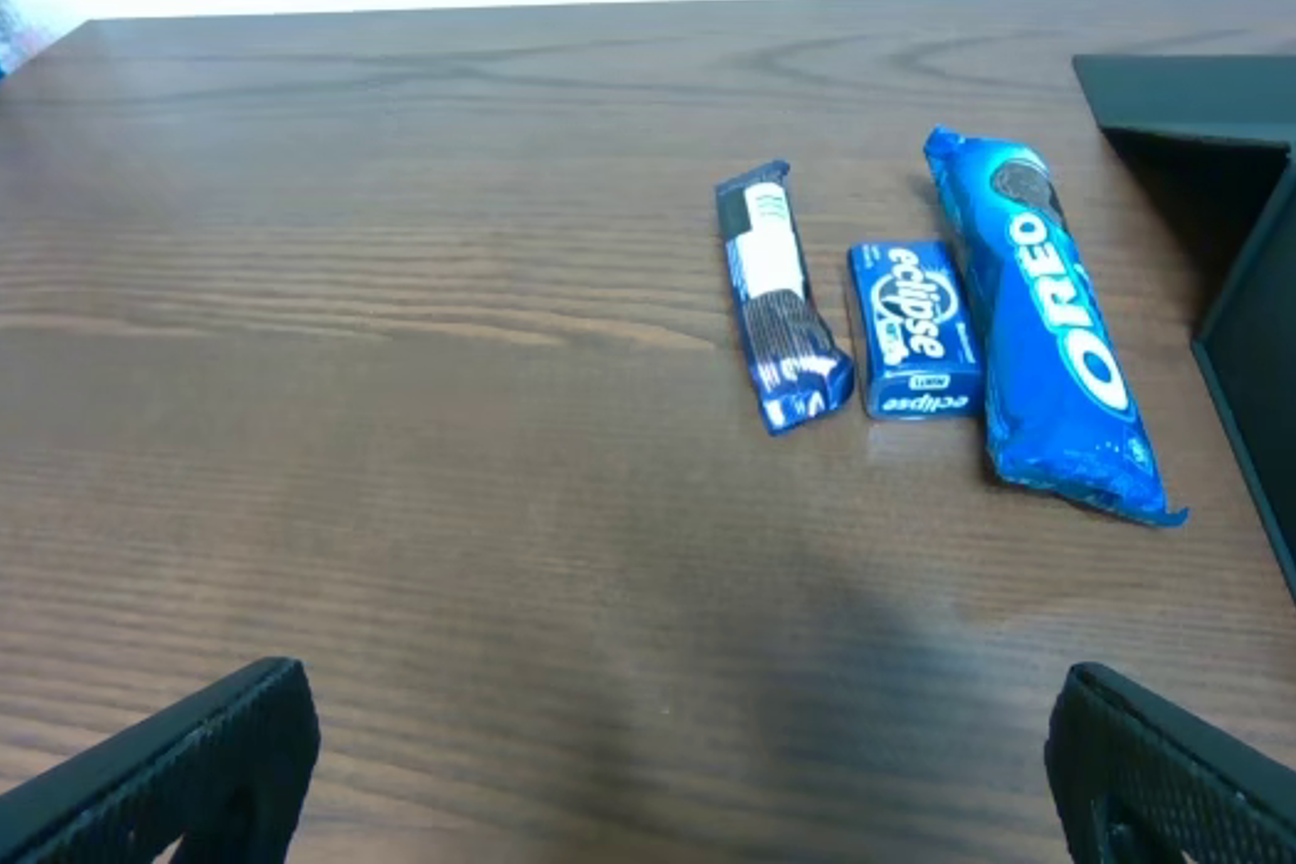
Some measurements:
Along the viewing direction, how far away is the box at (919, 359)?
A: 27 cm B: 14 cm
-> A
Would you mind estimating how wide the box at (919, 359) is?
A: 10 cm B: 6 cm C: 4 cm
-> C
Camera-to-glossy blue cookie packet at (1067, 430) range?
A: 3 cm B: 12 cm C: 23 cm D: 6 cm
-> C
